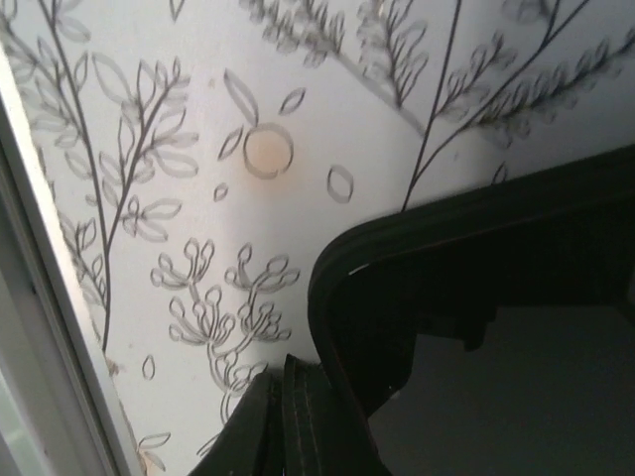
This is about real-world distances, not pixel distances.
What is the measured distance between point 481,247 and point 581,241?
15mm

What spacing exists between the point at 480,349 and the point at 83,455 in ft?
0.353

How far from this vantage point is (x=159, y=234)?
0.082 m

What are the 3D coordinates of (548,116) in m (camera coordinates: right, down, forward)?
(0.036, -0.019, 0.070)

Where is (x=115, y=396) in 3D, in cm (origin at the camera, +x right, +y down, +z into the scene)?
(-5.0, 3.9, 10.1)

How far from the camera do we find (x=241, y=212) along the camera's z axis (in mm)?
79

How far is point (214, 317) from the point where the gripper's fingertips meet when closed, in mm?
25

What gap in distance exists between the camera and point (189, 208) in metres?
0.080

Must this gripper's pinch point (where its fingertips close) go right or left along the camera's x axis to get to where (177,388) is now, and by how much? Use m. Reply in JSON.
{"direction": "left", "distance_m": 0.027}

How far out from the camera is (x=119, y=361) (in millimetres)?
96

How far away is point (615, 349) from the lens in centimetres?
8.0

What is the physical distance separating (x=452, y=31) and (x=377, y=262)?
38mm

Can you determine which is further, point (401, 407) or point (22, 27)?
point (401, 407)

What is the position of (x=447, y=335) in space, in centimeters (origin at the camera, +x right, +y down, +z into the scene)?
(2.4, 1.8, 8.2)

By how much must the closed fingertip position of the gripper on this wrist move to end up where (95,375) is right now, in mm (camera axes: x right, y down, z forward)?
(-48, -1, 5)

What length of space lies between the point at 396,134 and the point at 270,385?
0.169ft

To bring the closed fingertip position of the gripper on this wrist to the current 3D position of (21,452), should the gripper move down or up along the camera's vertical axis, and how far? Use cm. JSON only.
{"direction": "down", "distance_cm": 2.4}

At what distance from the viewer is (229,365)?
94mm

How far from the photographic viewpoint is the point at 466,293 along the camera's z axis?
7.8 centimetres

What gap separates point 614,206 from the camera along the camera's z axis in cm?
7.0

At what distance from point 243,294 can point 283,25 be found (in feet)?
0.164

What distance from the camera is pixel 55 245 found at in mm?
85

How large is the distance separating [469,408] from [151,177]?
0.256ft
